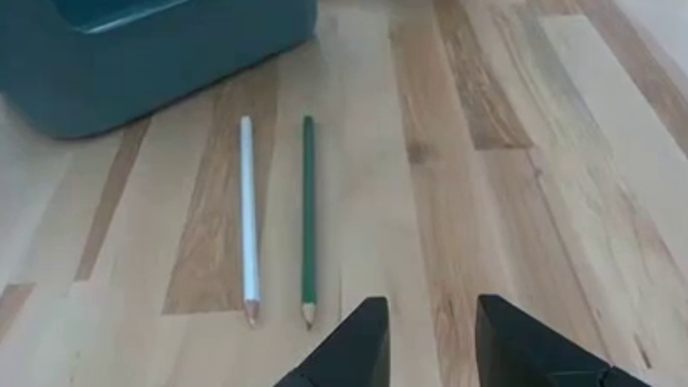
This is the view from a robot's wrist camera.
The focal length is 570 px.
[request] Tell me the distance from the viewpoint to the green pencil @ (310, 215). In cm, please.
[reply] It's 33.1 centimetres away.
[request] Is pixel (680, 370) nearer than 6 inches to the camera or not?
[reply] No.
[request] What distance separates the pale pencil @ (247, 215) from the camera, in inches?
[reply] About 13.2 inches.
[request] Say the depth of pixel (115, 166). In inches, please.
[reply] Close to 15.0 inches.
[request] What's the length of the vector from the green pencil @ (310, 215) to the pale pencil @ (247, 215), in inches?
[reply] About 1.5 inches.
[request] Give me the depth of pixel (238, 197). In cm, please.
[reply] Looks like 35.0 centimetres.
